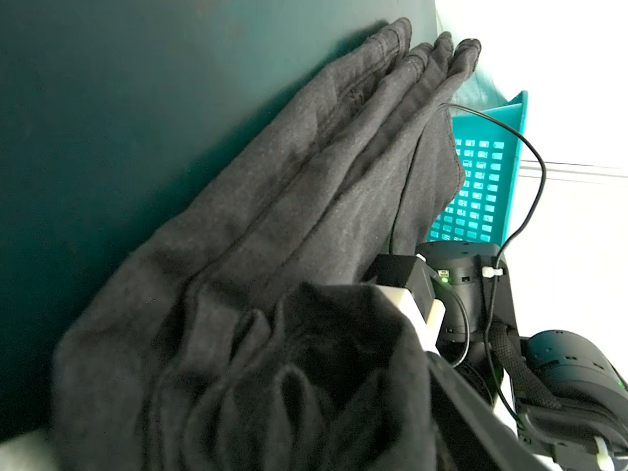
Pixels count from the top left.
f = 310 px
### From the viewpoint of someone looking back toward the camera, is the teal plastic basket @ (x=482, y=182) on their right or left?
Left.

### If this image were displayed mirrored, would the part of the teal plastic basket @ (x=482, y=182) show up on the left or right half?
Left.

